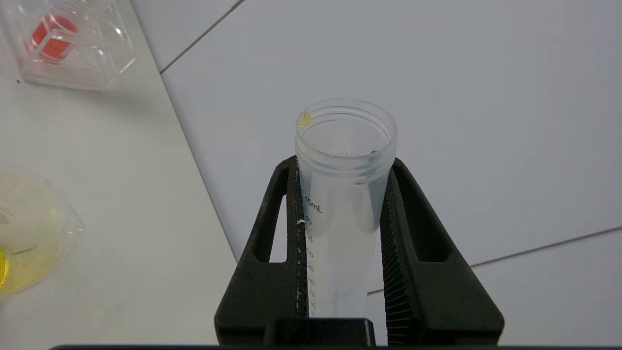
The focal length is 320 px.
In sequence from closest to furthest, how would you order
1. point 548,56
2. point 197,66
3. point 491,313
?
point 491,313 → point 548,56 → point 197,66

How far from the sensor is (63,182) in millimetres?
301

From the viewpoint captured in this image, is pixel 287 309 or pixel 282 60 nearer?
pixel 287 309

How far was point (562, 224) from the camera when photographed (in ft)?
0.951

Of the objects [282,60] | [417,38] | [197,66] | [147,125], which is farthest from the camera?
[197,66]

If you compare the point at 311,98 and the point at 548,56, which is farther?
the point at 311,98

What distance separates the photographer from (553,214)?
0.292m

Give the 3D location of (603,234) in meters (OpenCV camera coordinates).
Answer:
(0.258, 0.049, 0.279)

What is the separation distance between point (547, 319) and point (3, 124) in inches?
21.19

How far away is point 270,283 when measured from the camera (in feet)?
0.350

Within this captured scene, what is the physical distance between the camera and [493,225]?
314 millimetres

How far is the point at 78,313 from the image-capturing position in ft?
0.882

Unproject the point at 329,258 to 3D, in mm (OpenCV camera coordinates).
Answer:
(9, 43, 172)

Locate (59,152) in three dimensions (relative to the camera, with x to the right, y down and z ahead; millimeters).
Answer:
(-251, -26, 309)

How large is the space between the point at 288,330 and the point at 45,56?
368mm

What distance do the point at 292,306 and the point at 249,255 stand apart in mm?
27

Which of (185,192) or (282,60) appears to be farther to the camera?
(185,192)

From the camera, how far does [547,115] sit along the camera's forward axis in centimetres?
28.4

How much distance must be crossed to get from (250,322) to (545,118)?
314mm

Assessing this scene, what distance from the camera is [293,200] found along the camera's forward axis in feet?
0.484

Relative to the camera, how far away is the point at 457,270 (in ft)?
0.356

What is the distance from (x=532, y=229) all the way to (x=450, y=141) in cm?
11.3

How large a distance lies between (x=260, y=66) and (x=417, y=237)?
333mm
